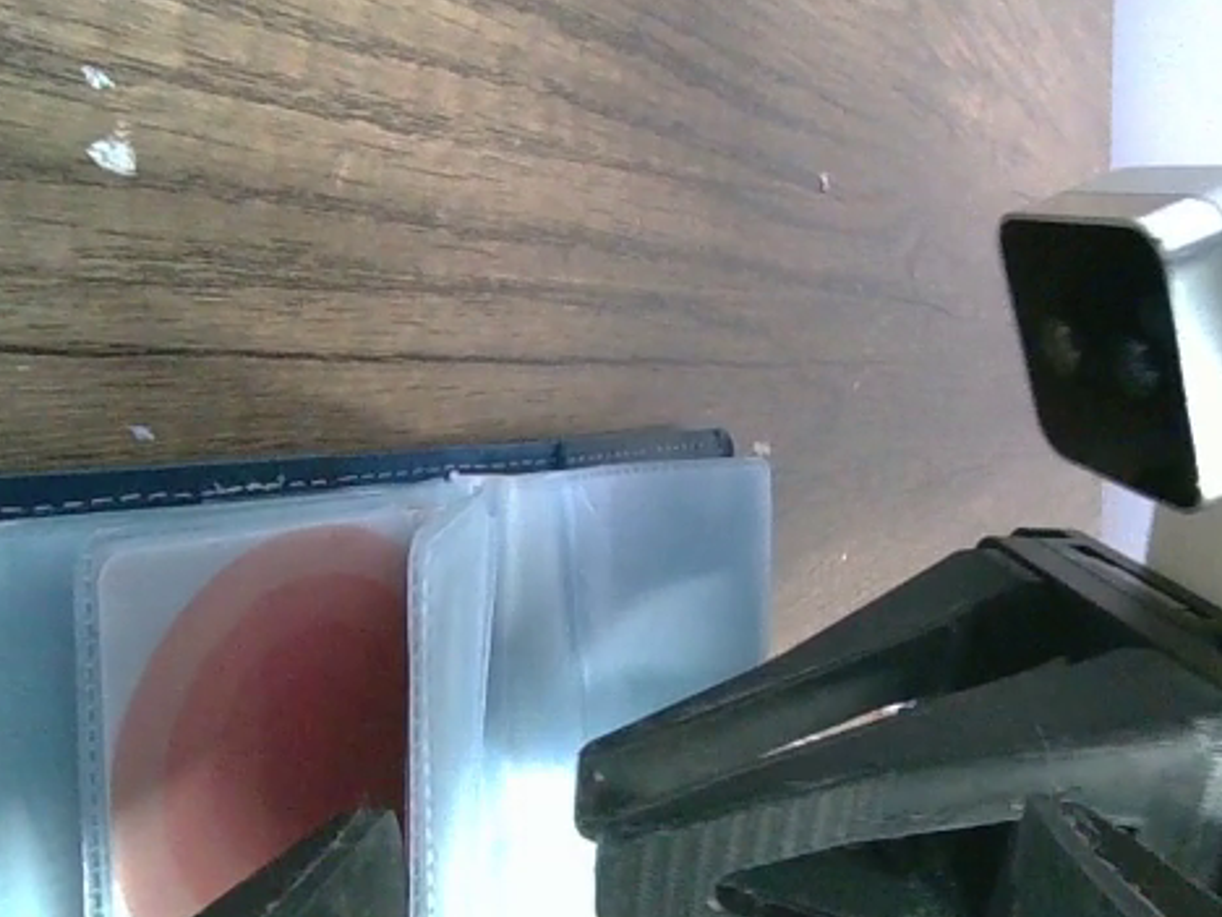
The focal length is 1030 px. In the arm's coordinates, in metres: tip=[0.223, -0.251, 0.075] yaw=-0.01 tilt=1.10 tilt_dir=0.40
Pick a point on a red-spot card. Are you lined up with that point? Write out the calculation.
Red-spot card: at (254, 751)
Spot straight below the gripper: (419, 798)
Error right in the image ≈ -0.008 m
Error up in the image ≈ 0.005 m
Image right, in the arm's axes = (cos(yaw), sin(yaw)) = (cos(-0.01), sin(-0.01)) = (1.000, -0.010)
Image up, in the arm's axes = (-sin(yaw), cos(yaw)) = (0.010, 1.000)
Move = error right × image right + error up × image up = -0.008 × (1.000, -0.010) + 0.005 × (0.010, 1.000) = (-0.008, 0.005) m
Target = tip + move = (0.223, -0.251) + (-0.008, 0.005) = (0.215, -0.246) m
Length of the move = √((-0.008)² + 0.005²) = 0.009 m
Lined up (within 0.02 m)? 0.009 < 0.02, so yes
